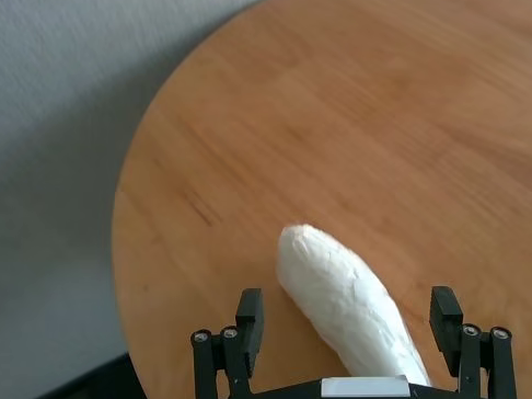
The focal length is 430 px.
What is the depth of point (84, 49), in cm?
44.0
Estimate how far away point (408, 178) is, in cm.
33.4
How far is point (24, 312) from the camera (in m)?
0.690
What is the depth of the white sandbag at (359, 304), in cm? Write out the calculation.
Real span: about 4.4 cm
Endpoints: (320, 335), (383, 286)
Apparent span = sqrt((383 - 320)^2 + (335 - 286)^2) = 80 px
Depth = focal length * real span / apparent span = 430 * 4.4 / 80 = 23.7 cm
